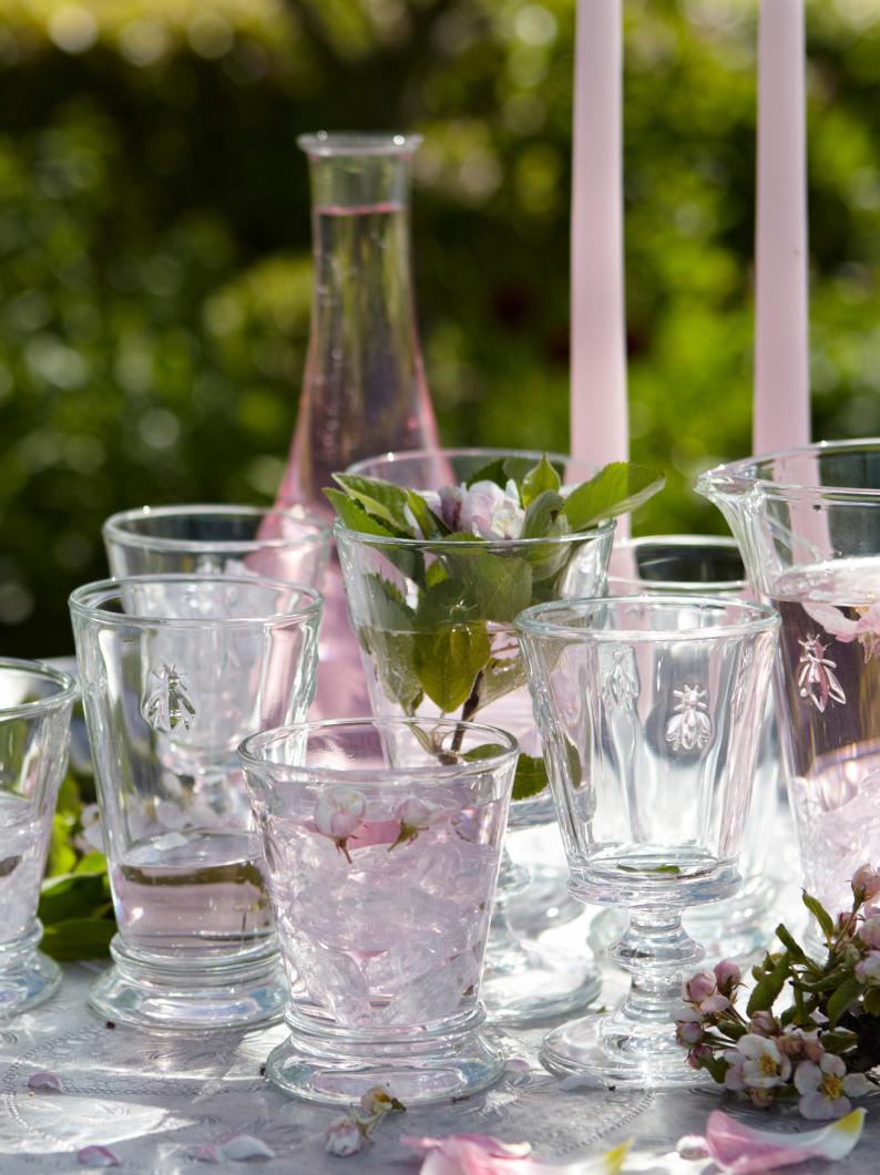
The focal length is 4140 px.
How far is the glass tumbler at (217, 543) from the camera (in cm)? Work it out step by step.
Opposite edges: (103, 535), (332, 550)
Real span ~ 8.7 cm
Span in the image = sqrt((332 - 103)**2 + (550 - 535)**2) = 229 px
Distance = focal length * real span / span in the image = 4140 * 8.7 / 229 = 157.3 cm
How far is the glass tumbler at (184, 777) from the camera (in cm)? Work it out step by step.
Opposite edges: (196, 575), (196, 1029)
Real span ~ 16.1 cm
Span in the image = 1029 - 575 = 454 px
Distance = focal length * real span / span in the image = 4140 * 16.1 / 454 = 146.8 cm
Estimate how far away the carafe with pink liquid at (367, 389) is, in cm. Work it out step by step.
Opposite edges: (378, 134), (341, 716)
Real span ~ 23.0 cm
Span in the image = sqrt((378 - 341)**2 + (716 - 134)**2) = 583 px
Distance = focal length * real span / span in the image = 4140 * 23.0 / 583 = 163.3 cm
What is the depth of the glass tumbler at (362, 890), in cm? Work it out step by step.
Opposite edges: (406, 719), (406, 1107)
Real span ~ 12.9 cm
Span in the image = 1107 - 719 = 388 px
Distance = focal length * real span / span in the image = 4140 * 12.9 / 388 = 137.6 cm
